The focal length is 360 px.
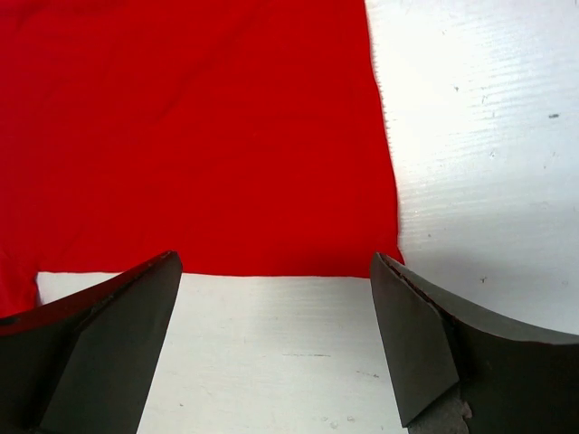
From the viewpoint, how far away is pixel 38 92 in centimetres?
32.4

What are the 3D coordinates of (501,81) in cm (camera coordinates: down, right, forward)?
(-7.8, 11.8, 19.4)

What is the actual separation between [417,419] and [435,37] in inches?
7.86

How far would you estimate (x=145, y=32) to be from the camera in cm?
27.2

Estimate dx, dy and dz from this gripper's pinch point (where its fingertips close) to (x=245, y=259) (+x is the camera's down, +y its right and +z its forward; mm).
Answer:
(12, -28, 123)

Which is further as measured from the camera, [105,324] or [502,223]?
[502,223]

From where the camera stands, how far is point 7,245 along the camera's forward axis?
37.4 centimetres

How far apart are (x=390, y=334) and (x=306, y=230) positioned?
133 mm

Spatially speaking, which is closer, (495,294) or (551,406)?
(551,406)

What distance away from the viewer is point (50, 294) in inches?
14.35

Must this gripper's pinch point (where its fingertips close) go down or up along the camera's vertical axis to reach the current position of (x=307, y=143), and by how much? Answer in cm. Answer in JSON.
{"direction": "up", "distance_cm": 7.0}

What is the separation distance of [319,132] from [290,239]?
7.7cm

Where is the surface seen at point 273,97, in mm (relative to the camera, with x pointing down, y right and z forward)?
(-86, -11, 244)

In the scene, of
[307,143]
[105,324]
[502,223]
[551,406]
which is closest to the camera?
[551,406]

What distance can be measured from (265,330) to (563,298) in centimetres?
19.5

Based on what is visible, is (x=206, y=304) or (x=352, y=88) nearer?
(x=352, y=88)

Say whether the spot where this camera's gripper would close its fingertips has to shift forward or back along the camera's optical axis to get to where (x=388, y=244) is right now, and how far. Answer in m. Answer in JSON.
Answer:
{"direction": "forward", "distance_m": 0.080}

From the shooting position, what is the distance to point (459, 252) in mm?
216

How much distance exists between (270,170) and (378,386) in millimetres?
171

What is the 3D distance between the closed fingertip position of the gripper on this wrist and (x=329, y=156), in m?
0.110

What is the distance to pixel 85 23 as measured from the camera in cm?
29.1

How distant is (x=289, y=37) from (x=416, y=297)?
0.658 feet

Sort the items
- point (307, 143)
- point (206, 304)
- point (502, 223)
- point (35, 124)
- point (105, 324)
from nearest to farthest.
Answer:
point (105, 324) < point (502, 223) < point (307, 143) < point (206, 304) < point (35, 124)

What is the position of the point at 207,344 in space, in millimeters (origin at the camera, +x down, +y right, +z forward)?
(104, -69, 298)

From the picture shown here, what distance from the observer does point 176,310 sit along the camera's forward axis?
0.305m

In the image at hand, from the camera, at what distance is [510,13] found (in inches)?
7.42

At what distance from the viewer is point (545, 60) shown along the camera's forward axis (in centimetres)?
18.6
